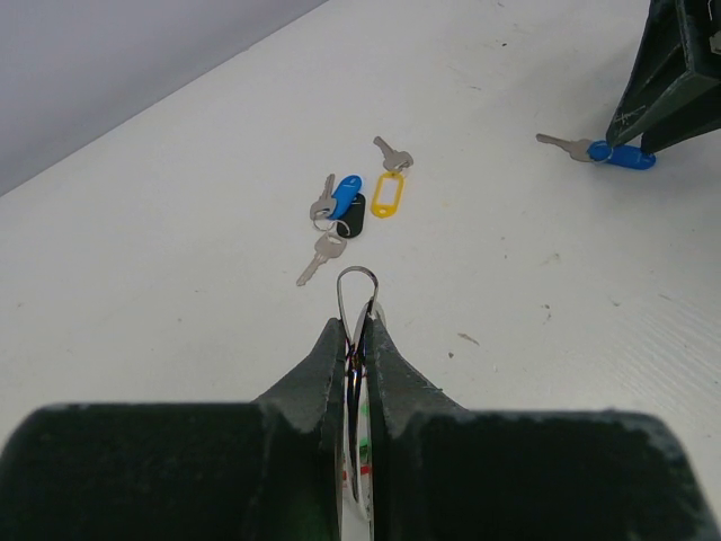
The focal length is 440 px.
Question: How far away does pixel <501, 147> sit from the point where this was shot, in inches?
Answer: about 15 in

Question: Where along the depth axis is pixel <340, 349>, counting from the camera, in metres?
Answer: about 0.11 m

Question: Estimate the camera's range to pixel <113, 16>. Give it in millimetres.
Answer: about 475 mm

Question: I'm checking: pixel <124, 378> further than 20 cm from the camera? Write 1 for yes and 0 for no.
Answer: 1

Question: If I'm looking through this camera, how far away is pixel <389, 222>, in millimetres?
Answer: about 359 mm

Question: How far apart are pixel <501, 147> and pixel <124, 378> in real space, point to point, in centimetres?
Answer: about 36 cm

